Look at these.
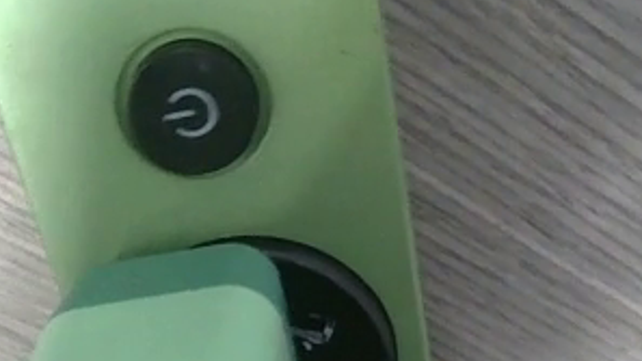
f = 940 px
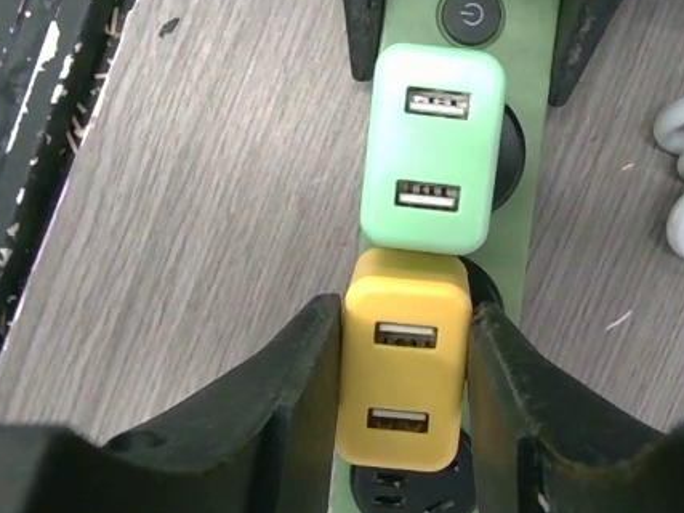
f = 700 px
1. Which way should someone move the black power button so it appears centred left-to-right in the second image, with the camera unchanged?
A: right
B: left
B: left
